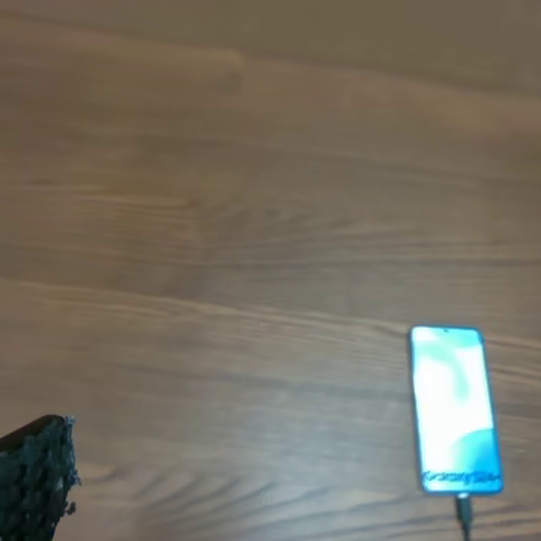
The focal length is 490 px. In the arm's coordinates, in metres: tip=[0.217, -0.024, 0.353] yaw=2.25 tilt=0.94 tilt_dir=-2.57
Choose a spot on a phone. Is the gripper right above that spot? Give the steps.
Phone: pixel (460, 463)
Going straight down, the gripper lands at: (244, 503)
Gap right in the image ~ 0.194 m
Gap up in the image ~ 0.035 m
Image right, in the arm's axes = (cos(yaw), sin(yaw)) = (cos(2.25), sin(2.25)) = (-0.628, 0.778)
Image up, in the arm's axes = (-sin(yaw), cos(yaw)) = (-0.778, -0.628)
Move = gap right * image right + gap up * image up = 0.194 * (-0.628, 0.778) + 0.035 * (-0.778, -0.628) = (-0.149, 0.129) m
Target = tip + move = (0.217, -0.024) + (-0.149, 0.129) = (0.068, 0.105) m
Length of the move = sqrt((-0.149)**2 + 0.129**2) = 0.197 m
Lined up (within 0.02 m)? 0.197 >= 0.02, so no
